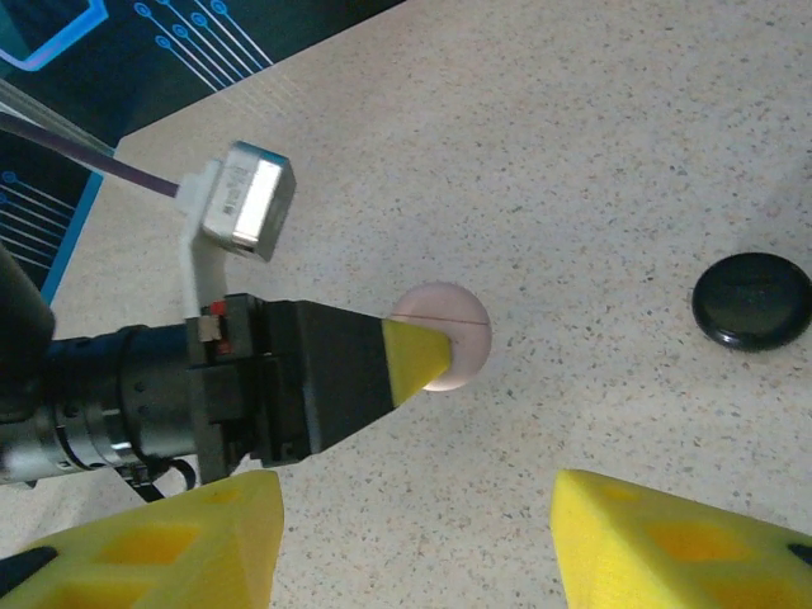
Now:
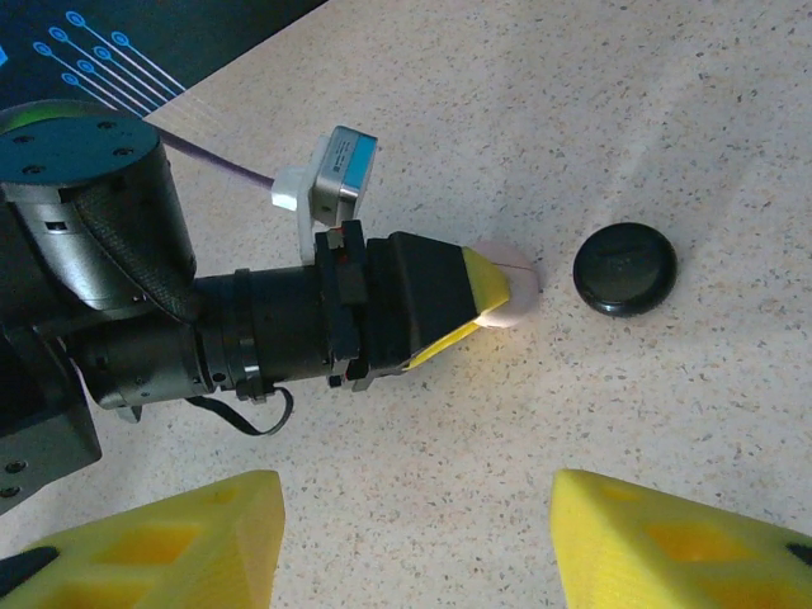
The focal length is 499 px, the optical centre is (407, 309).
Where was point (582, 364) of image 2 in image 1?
[691, 395]
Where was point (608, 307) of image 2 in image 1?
[727, 338]
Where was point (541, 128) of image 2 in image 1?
[662, 143]
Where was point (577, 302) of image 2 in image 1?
[690, 329]
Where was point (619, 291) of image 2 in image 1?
[743, 323]
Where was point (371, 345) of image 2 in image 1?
moved
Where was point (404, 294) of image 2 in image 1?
moved
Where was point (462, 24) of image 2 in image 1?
[580, 26]
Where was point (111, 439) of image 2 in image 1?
hidden
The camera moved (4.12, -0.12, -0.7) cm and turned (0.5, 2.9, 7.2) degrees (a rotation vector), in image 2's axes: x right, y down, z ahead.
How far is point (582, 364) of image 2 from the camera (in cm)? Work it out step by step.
Match in image 1: (691, 395)
Lens distortion: small
Corrected for the turn = (691, 395) rotated by (-0.5, -2.9, -7.2) degrees = (667, 363)
Disparity in x = 667 − 582 = 85 px
Pixels from centre = 667 − 407 = 260 px
Depth = (focal length × move right − pixels from centre × move ahead) ÷ disparity = (499 × 4.12 − 260 × (-0.7)) ÷ 85 = (2055.88 − (-182)) ÷ 85 = 2237.88 ÷ 85 = 26.3 cm
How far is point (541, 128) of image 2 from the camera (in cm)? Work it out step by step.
Match in image 1: (662, 143)
Lens distortion: small
Corrected for the turn = (662, 143) rotated by (-0.5, -2.9, -7.2) degrees = (609, 123)
Disparity in x = 609 − 541 = 68 px
Pixels from centre = 609 − 407 = 202 px
Depth = (focal length × move right − pixels from centre × move ahead) ÷ disparity = (499 × 4.12 − 202 × (-0.7)) ÷ 68 = (2055.88 − (-141.4)) ÷ 68 = 2197.28 ÷ 68 = 32.3 cm
